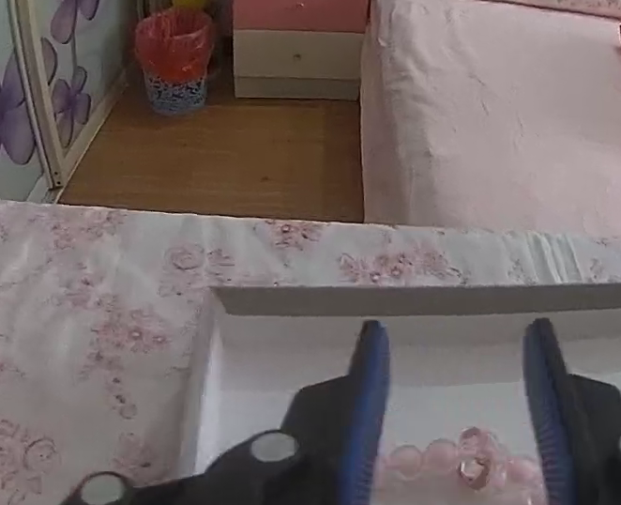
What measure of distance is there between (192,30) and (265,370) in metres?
1.790

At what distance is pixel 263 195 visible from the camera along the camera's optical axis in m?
1.526

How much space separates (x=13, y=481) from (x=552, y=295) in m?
0.237

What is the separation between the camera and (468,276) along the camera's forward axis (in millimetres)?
278

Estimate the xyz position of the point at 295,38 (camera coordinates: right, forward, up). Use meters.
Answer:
(-0.066, 1.749, 0.671)

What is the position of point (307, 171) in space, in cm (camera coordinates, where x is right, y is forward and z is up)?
(-1.1, 161.3, 22.5)

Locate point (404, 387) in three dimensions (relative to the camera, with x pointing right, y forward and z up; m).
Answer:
(0.036, 0.226, -0.054)

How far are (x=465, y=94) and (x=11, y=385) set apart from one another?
1.015 metres

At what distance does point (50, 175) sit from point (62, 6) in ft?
1.515

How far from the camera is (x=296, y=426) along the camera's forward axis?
8.9cm

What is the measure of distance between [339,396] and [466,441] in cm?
12.8

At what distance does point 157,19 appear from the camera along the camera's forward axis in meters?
1.745

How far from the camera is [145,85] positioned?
1.817m

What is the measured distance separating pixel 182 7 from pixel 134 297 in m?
1.795

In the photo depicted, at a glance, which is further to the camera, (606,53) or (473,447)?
(606,53)

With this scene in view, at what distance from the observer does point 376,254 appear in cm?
29.1

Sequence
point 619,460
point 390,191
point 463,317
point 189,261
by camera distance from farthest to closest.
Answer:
point 390,191 → point 189,261 → point 463,317 → point 619,460

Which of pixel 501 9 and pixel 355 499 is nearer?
pixel 355 499

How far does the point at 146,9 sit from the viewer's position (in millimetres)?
1986

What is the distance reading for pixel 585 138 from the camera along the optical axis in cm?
96.3

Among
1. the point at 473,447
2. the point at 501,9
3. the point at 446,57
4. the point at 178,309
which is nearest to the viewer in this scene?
the point at 473,447

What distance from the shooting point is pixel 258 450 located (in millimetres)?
81

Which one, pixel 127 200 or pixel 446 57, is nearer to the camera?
pixel 446 57
